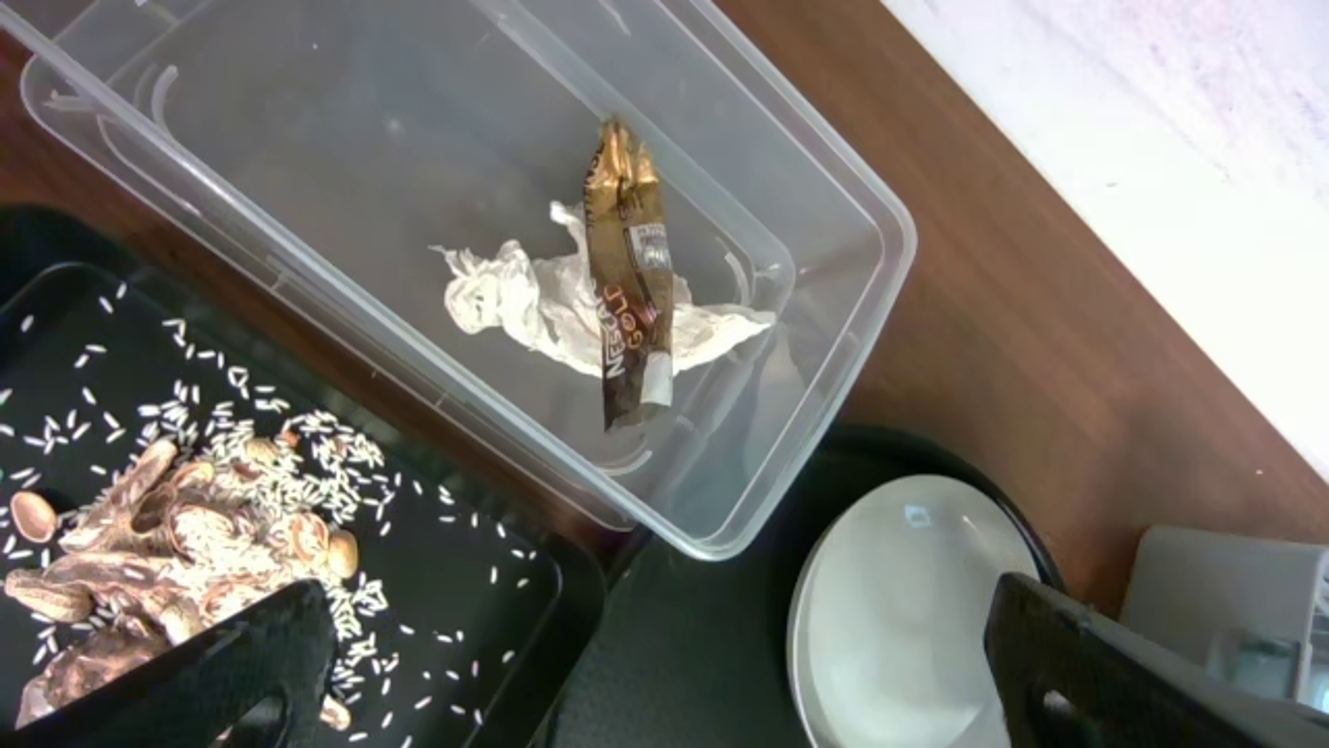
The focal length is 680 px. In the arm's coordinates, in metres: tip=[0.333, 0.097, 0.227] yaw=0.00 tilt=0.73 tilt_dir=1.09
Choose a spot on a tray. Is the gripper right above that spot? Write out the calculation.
Tray: at (453, 564)
Going straight down, the gripper lands at: (464, 529)
Offset right in the picture ≈ -0.004 m
Offset up in the picture ≈ -0.016 m
Picture right, in the arm's axes = (cos(yaw), sin(yaw)) = (cos(0.00), sin(0.00)) = (1.000, 0.000)
Picture up, in the arm's axes = (-sin(yaw), cos(yaw)) = (0.000, 1.000)
Move = offset right × picture right + offset up × picture up = -0.004 × (1.000, 0.000) + (-0.016) × (0.000, 1.000) = (-0.004, -0.016) m
Goal = tip + move = (0.333, 0.097) + (-0.004, -0.016) = (0.329, 0.081) m
Length of the move = √((-0.004)² + (-0.016)²) = 0.016 m
Lined up (within 0.02 m)? 0.016 < 0.02, so yes
